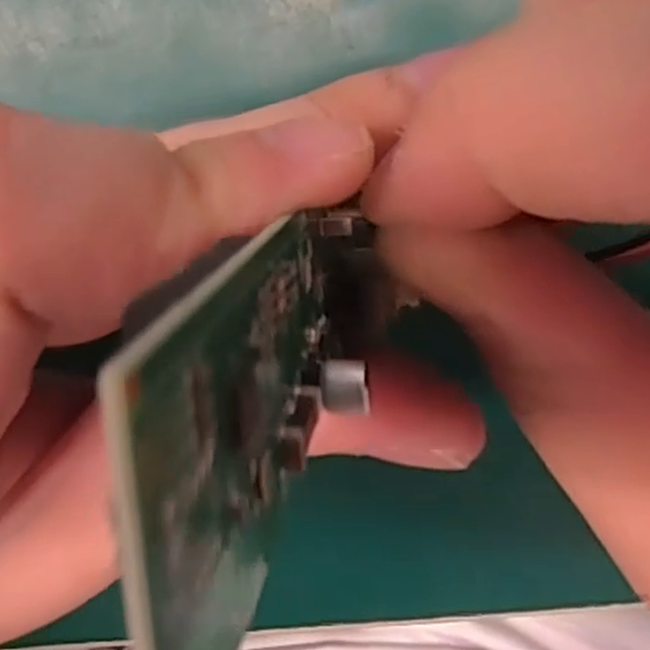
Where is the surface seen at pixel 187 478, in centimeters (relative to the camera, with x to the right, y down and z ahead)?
(-0.7, 0.7, 3.5)

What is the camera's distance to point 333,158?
0.065 meters

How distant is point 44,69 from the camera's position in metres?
0.140

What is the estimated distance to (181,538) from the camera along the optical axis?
35 millimetres

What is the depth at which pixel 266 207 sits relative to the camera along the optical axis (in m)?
0.060

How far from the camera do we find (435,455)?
0.087 metres

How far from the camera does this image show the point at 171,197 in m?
0.055

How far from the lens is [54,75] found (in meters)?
0.141

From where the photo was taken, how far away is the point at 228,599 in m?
0.043

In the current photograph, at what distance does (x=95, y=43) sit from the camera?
14.2cm

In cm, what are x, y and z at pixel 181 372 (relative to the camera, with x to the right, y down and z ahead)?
(-0.7, 0.2, 3.4)

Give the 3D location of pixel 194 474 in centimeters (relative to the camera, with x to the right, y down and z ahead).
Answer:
(-0.7, 0.7, 3.6)
